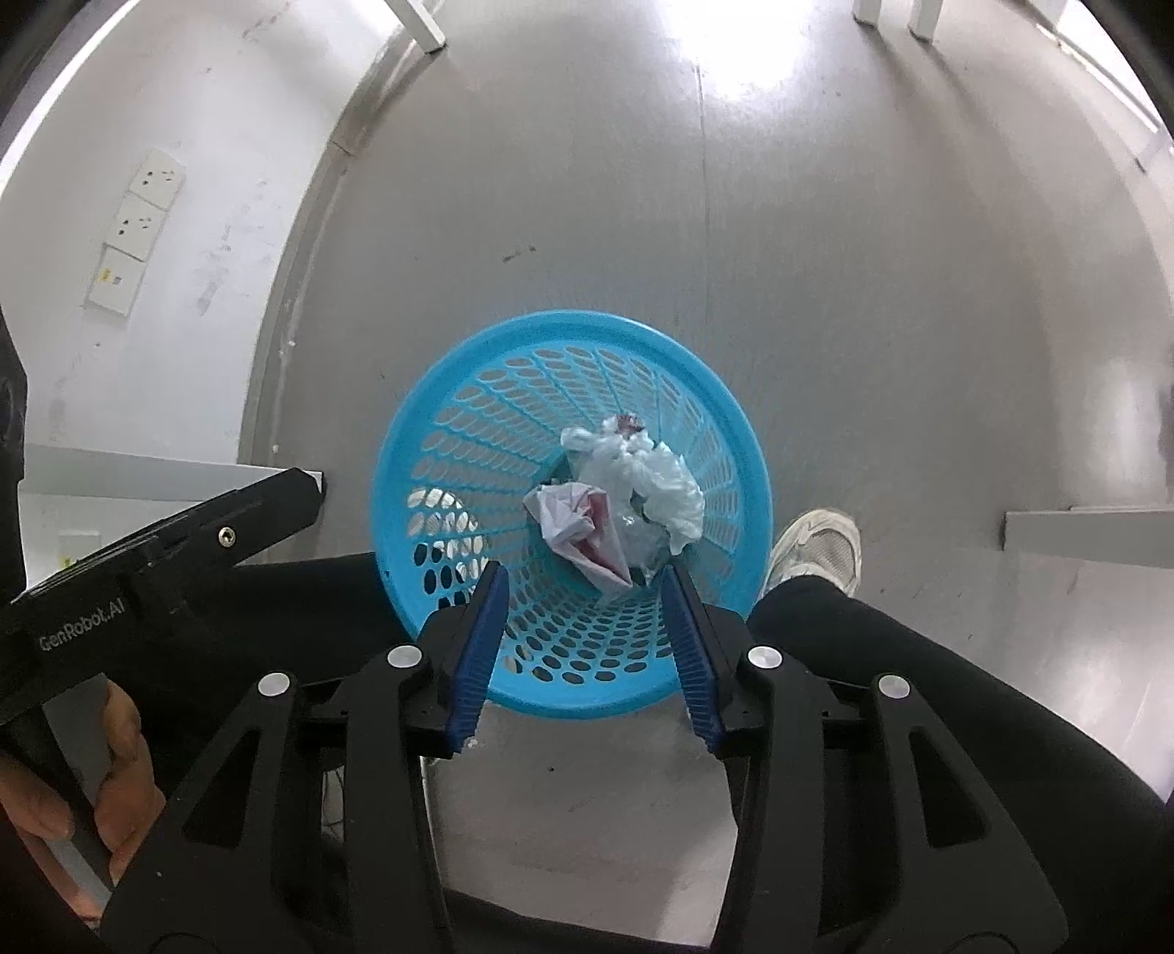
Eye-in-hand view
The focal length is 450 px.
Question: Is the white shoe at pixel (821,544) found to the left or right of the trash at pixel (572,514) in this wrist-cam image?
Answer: right

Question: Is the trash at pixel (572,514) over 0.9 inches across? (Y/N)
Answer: Y

